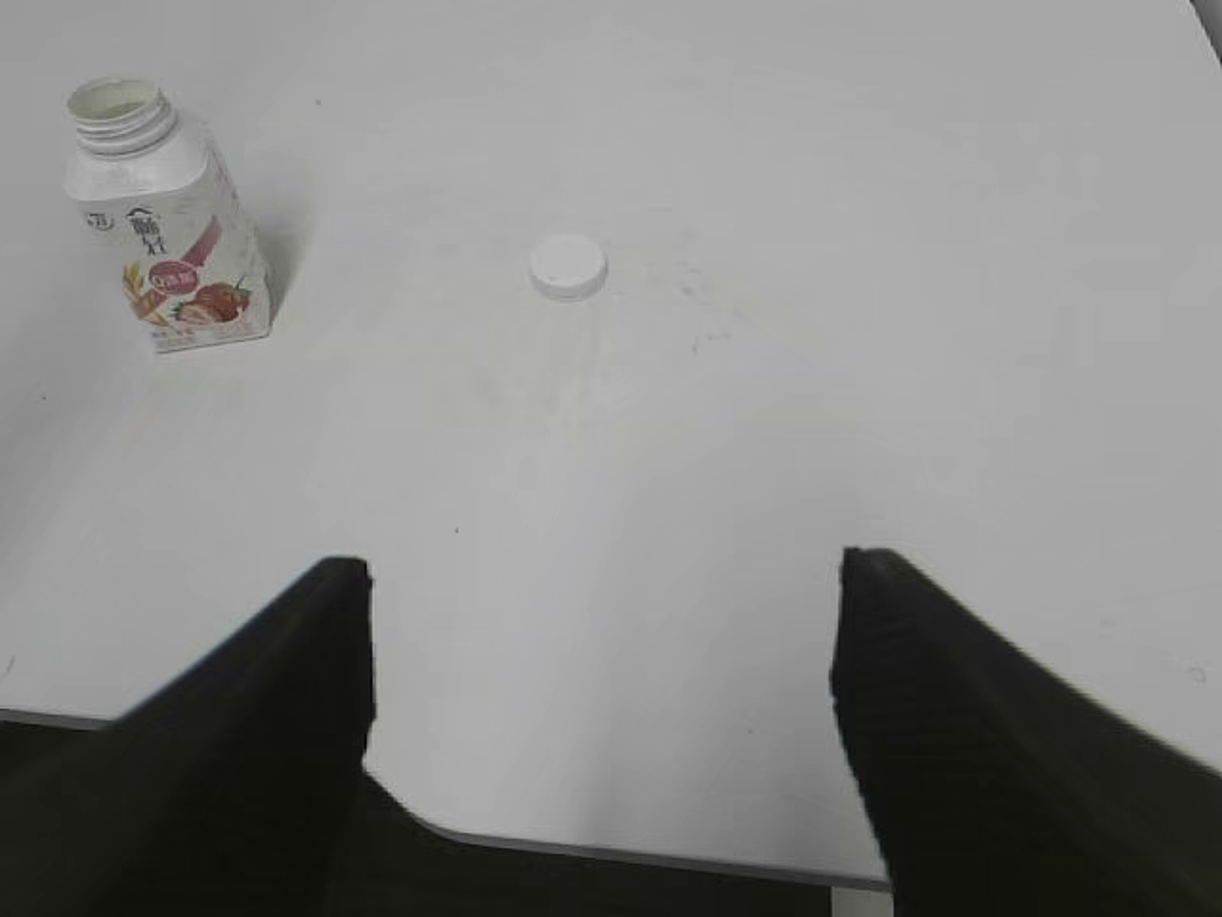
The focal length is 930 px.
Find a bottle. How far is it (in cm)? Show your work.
Position in the image: (149, 186)
Edges: (97, 80), (227, 340)
Size in the image = √((227 - 97)² + (340 - 80)²) = 291 px
Physical size ≈ 12.3 cm
Distance = focal length × physical size / size in the image = 930 × 12.3 / 291 = 39.3 cm
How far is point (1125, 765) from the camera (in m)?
0.073
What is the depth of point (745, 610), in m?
0.370
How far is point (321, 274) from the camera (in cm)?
48.5
